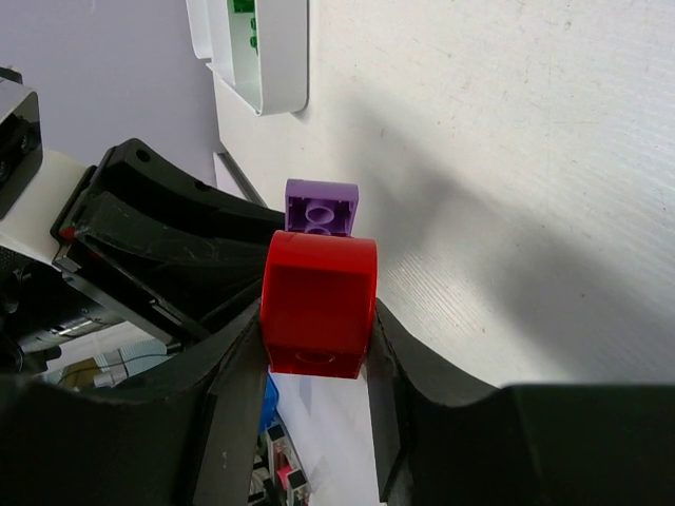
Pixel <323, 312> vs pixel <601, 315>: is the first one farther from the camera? no
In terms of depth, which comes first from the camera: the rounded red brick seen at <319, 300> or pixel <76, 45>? the rounded red brick seen at <319, 300>
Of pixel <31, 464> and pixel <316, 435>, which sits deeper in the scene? pixel <316, 435>
